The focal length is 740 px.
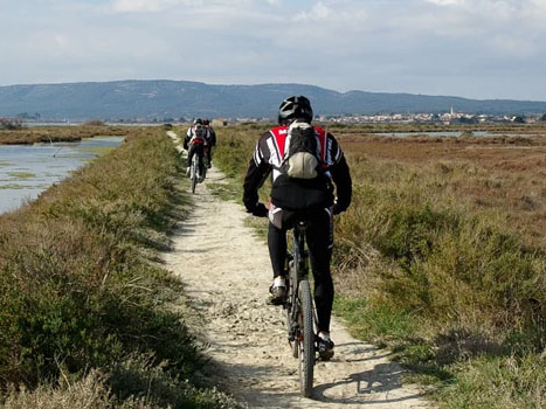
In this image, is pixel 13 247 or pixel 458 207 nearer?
pixel 13 247

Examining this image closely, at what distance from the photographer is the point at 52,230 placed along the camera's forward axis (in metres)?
8.41

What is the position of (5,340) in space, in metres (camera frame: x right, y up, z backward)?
(-1.47, -0.75, -4.08)

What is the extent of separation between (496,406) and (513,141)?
68983mm

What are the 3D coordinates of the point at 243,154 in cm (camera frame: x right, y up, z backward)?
(-112, 190, -2837)

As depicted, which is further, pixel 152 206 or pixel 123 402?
pixel 152 206

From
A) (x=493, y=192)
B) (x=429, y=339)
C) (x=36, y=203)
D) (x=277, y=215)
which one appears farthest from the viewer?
(x=493, y=192)

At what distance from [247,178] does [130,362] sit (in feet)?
4.81

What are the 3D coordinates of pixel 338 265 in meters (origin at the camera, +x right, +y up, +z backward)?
(0.79, -0.74, -8.97)

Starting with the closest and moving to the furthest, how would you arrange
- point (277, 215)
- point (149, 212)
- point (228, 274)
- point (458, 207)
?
point (277, 215) → point (228, 274) → point (458, 207) → point (149, 212)

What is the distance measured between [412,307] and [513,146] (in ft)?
194

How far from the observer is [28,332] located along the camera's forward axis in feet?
13.7

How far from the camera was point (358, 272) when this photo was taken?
8.57 m

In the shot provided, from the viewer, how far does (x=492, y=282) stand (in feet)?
21.2

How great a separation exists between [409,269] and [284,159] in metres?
3.05

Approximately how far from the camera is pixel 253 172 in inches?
200

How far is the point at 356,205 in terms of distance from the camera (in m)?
10.3

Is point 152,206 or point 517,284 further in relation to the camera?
point 152,206

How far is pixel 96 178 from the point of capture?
61.1ft

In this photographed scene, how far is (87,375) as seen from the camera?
4.03 meters

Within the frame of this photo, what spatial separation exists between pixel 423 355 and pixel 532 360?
91 centimetres

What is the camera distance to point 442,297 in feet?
21.4

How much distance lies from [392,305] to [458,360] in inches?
62.7
